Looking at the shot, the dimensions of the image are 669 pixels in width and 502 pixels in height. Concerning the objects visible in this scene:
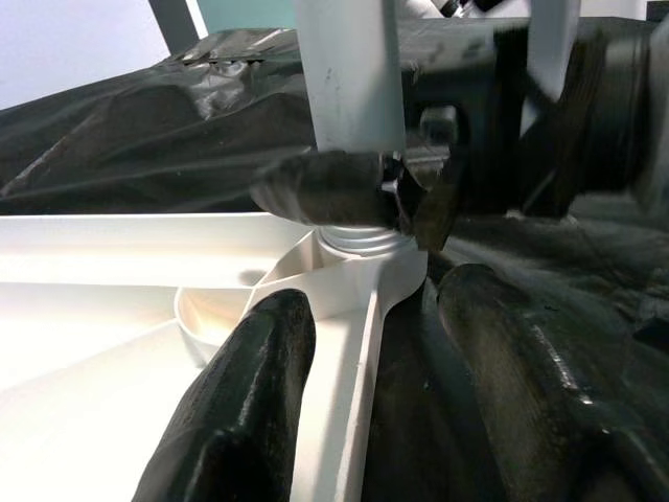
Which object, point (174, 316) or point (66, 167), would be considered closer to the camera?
point (174, 316)

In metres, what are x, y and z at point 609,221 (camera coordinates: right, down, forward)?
(0.142, -0.017, 0.220)

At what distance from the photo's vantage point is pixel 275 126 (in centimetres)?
34.2

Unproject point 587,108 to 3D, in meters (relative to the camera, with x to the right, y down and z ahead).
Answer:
(0.065, -0.037, 0.109)

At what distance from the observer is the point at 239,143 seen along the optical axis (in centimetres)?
32.4

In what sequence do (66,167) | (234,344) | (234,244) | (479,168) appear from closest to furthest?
(234,344), (479,168), (234,244), (66,167)

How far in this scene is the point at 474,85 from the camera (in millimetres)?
126

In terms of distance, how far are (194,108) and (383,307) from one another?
0.953ft

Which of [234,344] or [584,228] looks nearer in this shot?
[234,344]

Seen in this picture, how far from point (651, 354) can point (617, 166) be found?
9.8cm

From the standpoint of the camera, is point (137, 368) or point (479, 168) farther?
point (137, 368)

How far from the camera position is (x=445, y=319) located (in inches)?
4.05

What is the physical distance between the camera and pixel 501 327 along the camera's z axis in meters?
0.07

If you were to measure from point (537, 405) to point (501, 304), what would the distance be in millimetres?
19

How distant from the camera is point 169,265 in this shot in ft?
0.73

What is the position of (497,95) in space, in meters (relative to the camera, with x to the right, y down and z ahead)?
(0.046, -0.045, 0.121)

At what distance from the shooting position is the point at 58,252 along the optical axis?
0.781ft

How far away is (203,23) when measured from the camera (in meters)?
0.67

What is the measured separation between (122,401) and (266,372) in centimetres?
13.6

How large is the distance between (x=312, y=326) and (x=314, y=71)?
10.7cm

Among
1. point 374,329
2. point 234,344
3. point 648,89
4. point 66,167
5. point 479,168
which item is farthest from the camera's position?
point 66,167

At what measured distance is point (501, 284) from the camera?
84mm

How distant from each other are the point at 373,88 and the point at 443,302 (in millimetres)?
88
